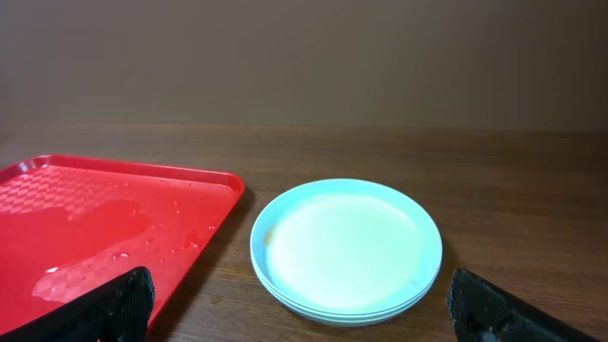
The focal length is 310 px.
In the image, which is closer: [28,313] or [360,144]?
[28,313]

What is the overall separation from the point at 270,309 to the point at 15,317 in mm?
225

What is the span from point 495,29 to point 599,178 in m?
0.265

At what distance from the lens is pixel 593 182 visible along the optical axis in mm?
414

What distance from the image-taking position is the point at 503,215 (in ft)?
1.199

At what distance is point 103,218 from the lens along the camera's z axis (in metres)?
0.387

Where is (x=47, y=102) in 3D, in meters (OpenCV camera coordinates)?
(-0.577, -0.154, 0.693)

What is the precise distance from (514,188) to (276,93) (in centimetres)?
42.0

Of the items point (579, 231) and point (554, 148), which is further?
point (554, 148)

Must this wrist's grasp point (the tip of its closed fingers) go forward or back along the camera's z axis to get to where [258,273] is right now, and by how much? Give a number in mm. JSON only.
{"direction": "forward", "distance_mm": 181}

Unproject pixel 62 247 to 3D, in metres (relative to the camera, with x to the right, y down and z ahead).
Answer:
(-0.270, 0.088, 0.345)

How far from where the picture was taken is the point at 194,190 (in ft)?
1.424

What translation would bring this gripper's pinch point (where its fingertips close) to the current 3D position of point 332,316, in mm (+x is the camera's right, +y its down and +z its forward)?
(25, 80, 145)

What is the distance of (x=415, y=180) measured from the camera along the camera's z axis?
43.7 cm

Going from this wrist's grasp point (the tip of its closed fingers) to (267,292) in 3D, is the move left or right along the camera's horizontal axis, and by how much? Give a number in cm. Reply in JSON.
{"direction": "left", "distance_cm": 3.1}

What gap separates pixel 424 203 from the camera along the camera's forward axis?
39.1 cm

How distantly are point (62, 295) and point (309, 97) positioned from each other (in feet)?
1.533

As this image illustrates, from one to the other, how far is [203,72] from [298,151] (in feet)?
0.837

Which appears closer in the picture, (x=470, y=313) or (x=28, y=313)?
(x=470, y=313)

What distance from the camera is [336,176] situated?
456 millimetres

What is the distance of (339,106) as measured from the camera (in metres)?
0.595

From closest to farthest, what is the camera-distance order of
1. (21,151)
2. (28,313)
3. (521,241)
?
(28,313) < (521,241) < (21,151)

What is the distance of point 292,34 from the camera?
54.0cm

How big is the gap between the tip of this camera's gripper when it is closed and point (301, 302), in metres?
0.189

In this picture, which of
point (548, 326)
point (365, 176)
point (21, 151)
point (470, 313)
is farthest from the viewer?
point (21, 151)

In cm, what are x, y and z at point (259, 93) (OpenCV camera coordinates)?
(-8.1, -14.9, 60.4)

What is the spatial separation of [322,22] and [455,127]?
0.313 metres
